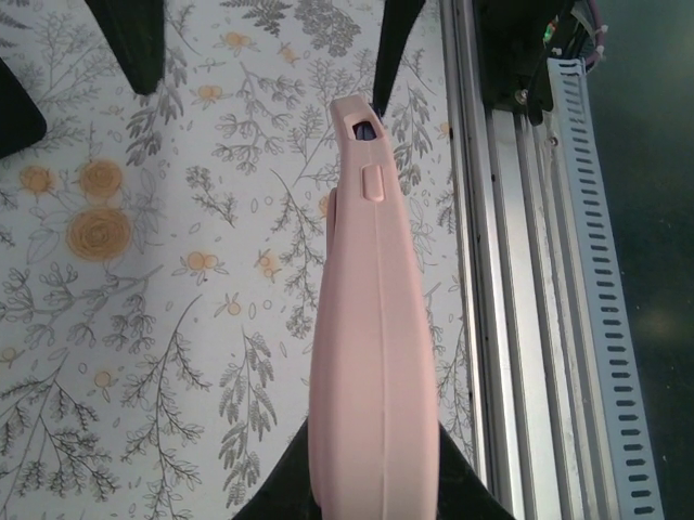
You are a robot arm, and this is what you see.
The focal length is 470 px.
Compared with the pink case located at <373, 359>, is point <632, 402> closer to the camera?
No.

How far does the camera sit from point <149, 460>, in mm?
286 millimeters.

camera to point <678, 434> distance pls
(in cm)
36.9 centimeters.

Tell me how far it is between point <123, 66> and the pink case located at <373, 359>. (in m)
0.161 meters.

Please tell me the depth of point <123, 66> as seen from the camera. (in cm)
17.1 centimeters.

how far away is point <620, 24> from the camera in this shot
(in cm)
51.2 centimeters.

